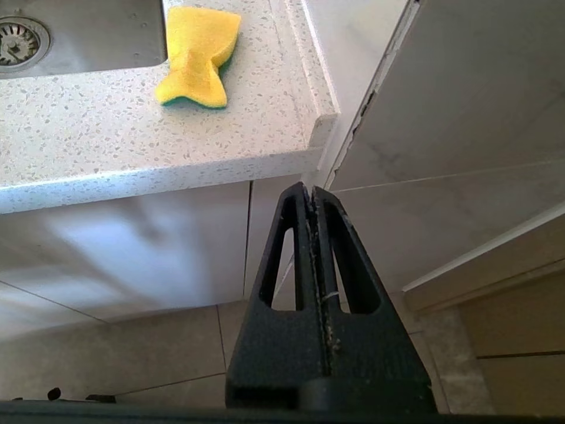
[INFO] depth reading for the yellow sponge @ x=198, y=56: 12.2 inches
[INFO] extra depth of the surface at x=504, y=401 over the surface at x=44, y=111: 34.4 inches
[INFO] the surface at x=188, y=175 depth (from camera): 12.4 inches
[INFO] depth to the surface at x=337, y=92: 11.1 inches
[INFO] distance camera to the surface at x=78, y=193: 12.1 inches
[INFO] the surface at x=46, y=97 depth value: 12.2 inches
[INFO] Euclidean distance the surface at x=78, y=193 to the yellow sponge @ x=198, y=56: 5.9 inches
